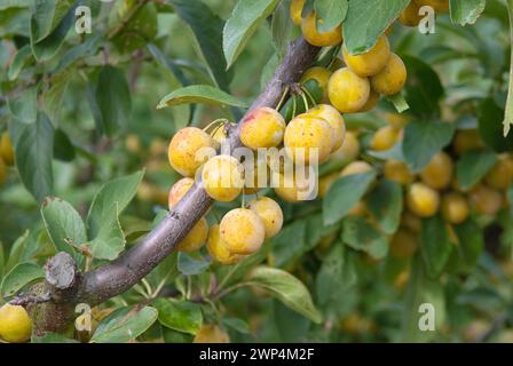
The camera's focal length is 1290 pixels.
[request] The green leaf located at (199, 96) is less than 50 centimeters from camera, true? (Y/N)
[reply] N.
[request] Estimate depth: the plum tree branch located at (172, 223).
[reply] Roughly 68.0 centimeters.
[request] Is the separation between the point at (148, 9) and the camera under 180 centimeters? (Y/N)
[reply] Y.
